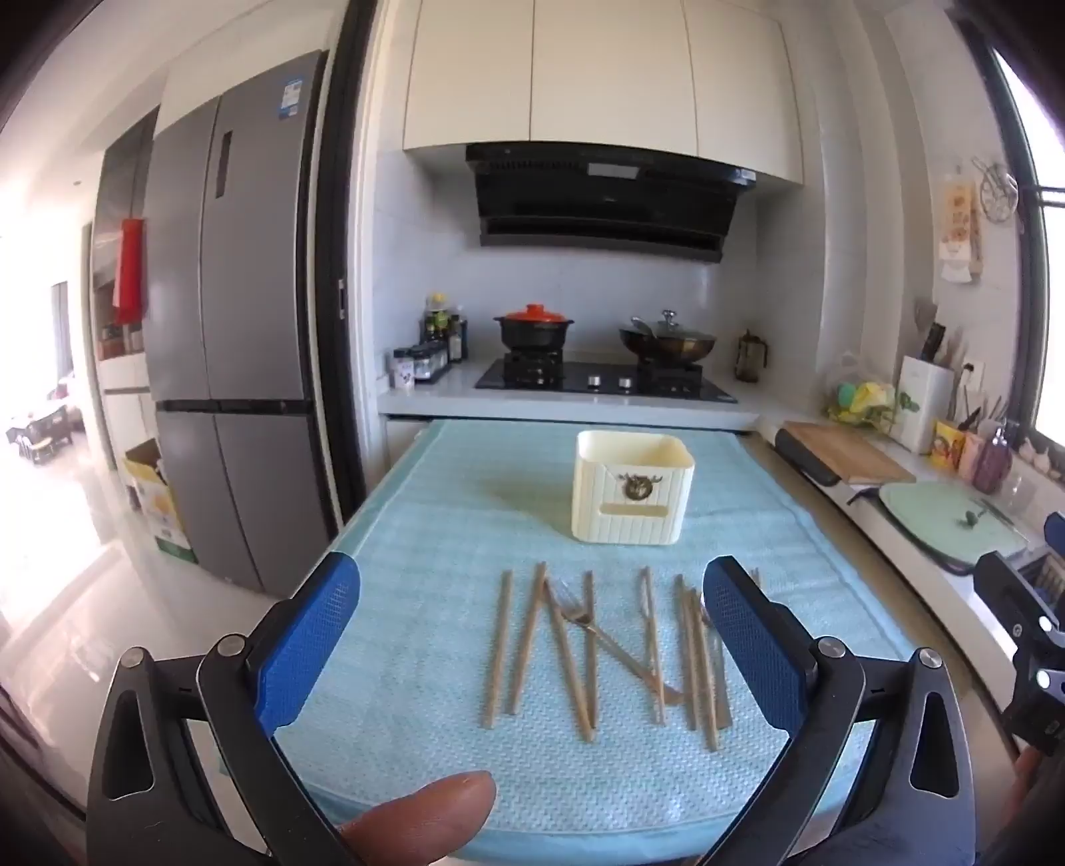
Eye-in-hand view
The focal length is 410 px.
<question>How much is the width of the cream utensil holder seen at column 630, row 479?</question>
<answer>Approximately 160 mm.</answer>
<question>I'd like to know the distance between the cream utensil holder seen at column 630, row 479 and the fridge seen at column 227, row 332.</question>
<answer>Somewhere around 1156 mm.</answer>
<question>depth of the metal spoon seen at column 571, row 605</question>
<answer>Maybe 448 mm.</answer>
